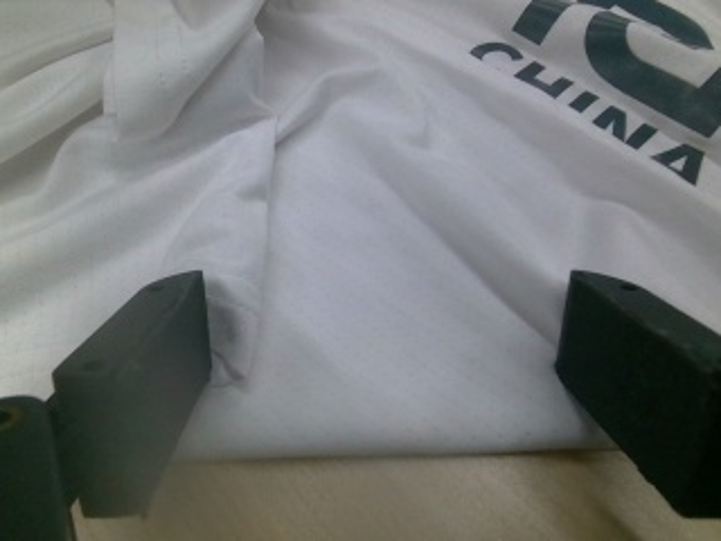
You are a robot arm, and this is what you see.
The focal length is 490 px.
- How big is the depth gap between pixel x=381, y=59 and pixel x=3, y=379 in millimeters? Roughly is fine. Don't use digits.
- fifty-nine millimetres
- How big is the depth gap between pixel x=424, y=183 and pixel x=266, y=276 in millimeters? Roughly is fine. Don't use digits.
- twenty-seven millimetres
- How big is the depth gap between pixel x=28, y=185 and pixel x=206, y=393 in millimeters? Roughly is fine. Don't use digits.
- thirty-nine millimetres
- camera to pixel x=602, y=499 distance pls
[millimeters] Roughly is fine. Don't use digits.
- ninety-five millimetres
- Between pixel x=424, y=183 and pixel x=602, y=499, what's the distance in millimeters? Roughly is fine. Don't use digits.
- seventy-nine millimetres
